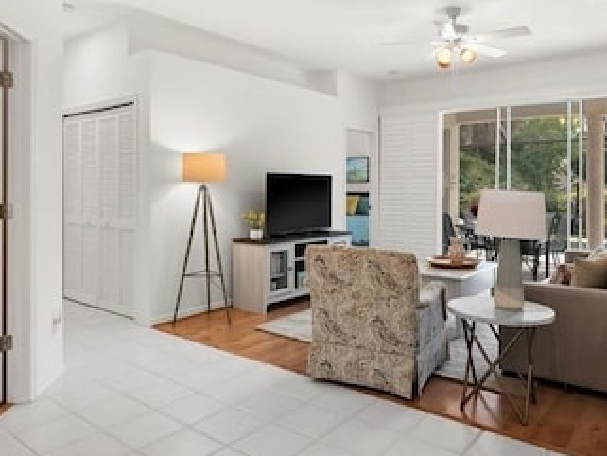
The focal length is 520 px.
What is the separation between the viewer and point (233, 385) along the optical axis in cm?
337

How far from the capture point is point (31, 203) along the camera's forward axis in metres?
3.01

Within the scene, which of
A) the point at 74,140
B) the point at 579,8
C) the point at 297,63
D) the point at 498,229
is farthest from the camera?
the point at 297,63

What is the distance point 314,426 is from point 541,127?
207 inches

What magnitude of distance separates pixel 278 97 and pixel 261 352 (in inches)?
123

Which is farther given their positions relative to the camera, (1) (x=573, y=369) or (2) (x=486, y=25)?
(2) (x=486, y=25)

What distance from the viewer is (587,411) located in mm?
2978

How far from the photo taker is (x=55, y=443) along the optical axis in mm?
2624

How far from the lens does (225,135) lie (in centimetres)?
533

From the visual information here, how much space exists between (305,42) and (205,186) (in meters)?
1.97

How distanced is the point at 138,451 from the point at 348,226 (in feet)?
18.0

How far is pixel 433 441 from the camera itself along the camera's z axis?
8.62 feet

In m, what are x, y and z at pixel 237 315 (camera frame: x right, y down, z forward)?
(-0.64, 0.82, 5.13)

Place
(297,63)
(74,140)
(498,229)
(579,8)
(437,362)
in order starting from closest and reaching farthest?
(498,229)
(437,362)
(579,8)
(74,140)
(297,63)

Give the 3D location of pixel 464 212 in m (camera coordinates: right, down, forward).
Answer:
(2.26, -0.23, 7.31)

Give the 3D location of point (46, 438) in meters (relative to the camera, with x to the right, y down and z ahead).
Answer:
(-1.27, 1.02, 2.68)

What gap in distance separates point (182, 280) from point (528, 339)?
3.02 m

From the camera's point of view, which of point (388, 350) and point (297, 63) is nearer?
point (388, 350)

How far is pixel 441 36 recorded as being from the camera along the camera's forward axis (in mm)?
4871

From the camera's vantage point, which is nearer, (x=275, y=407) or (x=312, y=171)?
(x=275, y=407)

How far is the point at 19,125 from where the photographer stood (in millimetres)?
2962

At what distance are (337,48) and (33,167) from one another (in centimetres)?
382

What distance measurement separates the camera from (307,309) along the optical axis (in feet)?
17.7
